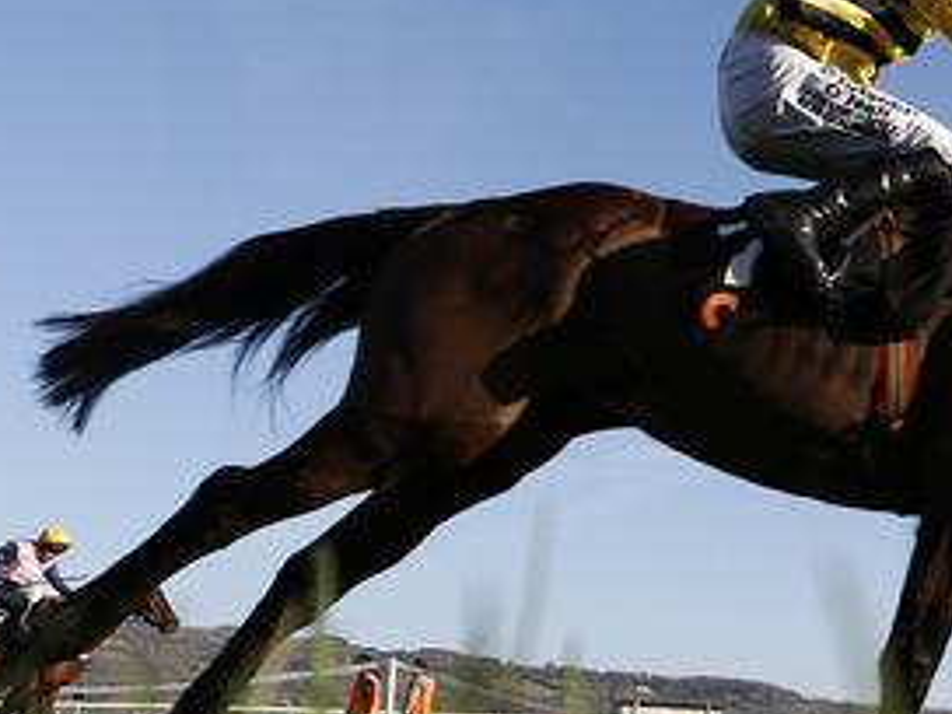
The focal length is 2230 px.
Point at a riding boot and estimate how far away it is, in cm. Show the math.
Pixel: (841, 215)
Opposite edges: (768, 257), (946, 162)
Size in the image = √((946 - 768)² + (257 - 162)²) = 202 px
Real size ≈ 38.9 cm
Distance = focal length × real size / size in the image = 2230 × 38.9 / 202 = 429.4 cm
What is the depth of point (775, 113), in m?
4.505
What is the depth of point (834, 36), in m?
4.522
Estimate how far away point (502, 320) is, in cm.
415.7
